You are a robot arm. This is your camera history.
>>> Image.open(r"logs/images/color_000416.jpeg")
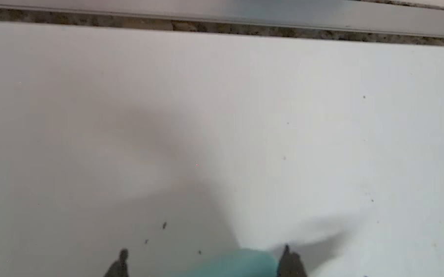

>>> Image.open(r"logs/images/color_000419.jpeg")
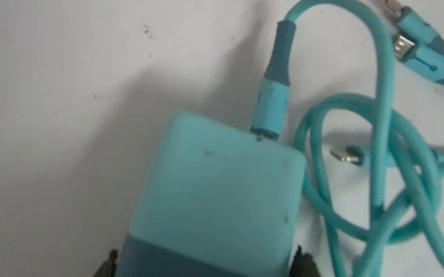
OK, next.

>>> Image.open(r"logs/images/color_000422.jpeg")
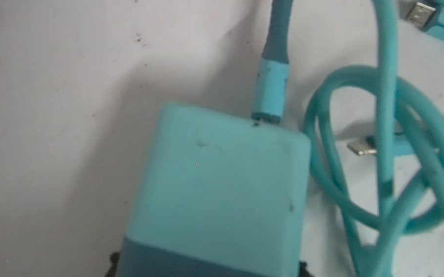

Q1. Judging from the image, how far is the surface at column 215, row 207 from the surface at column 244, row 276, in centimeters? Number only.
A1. 1.5

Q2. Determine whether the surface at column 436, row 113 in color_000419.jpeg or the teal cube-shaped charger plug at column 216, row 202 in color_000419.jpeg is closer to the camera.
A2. teal cube-shaped charger plug at column 216, row 202 in color_000419.jpeg

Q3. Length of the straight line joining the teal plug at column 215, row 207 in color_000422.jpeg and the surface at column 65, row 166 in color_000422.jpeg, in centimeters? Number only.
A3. 5.4

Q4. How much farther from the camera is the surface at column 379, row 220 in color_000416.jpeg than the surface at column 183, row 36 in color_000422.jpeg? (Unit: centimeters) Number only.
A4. 5.2

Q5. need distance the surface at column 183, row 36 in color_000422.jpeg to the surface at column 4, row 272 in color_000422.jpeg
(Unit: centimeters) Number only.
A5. 8.7

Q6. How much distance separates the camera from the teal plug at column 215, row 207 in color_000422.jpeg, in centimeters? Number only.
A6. 7.9

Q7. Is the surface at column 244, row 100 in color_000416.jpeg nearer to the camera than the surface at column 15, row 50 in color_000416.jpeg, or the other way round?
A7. surface at column 15, row 50 in color_000416.jpeg

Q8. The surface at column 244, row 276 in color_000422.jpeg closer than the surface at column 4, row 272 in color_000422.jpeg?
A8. Yes.

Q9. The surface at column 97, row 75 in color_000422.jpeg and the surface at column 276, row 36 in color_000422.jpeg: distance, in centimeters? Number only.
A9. 5.9

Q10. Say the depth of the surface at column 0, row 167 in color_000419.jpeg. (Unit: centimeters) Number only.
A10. 10.2

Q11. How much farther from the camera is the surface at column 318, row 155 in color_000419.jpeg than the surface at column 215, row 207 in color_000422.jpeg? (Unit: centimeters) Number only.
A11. 3.7

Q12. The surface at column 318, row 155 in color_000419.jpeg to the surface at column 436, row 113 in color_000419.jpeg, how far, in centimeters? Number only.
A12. 5.0

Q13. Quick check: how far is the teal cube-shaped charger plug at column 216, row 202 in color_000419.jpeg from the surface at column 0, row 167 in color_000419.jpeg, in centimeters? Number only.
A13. 7.0

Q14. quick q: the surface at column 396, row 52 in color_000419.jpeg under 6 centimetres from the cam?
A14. No.

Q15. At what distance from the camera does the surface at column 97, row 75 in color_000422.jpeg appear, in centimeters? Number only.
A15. 10.6

